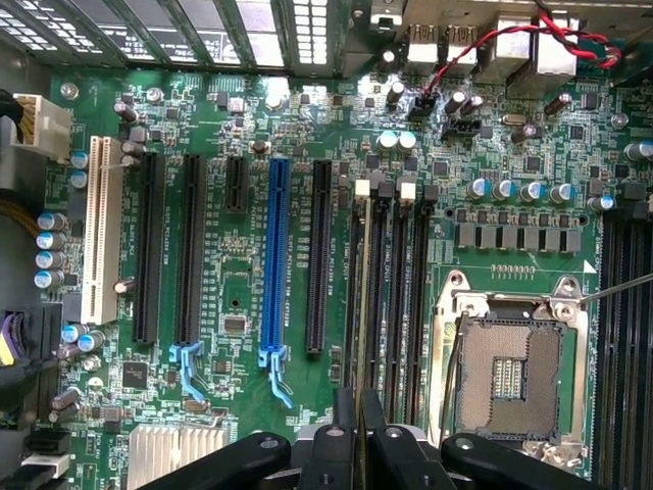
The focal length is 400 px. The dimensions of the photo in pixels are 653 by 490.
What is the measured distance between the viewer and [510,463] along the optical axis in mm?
94

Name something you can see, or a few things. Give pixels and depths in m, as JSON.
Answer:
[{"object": "ram", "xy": [359, 306], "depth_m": 0.195}, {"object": "processor socket", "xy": [514, 373], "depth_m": 0.196}]

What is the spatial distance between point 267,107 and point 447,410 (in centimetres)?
17.3

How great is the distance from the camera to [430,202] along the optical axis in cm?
18.2

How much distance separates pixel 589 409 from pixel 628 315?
50 millimetres

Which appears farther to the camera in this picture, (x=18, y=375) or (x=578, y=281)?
(x=578, y=281)

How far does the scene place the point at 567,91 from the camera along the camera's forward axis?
0.20 m

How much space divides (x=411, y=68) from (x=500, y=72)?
4.1 centimetres

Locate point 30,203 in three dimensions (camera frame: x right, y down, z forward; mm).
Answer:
(-141, -22, 190)

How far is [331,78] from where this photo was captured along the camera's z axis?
0.20 metres

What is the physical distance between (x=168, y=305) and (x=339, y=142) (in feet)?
0.38

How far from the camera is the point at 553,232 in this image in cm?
19.1

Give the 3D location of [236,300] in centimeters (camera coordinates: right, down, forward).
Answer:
(-4.3, 2.5, 19.5)

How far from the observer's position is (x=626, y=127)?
198mm

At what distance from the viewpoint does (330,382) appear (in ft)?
0.64

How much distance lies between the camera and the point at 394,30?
0.17m
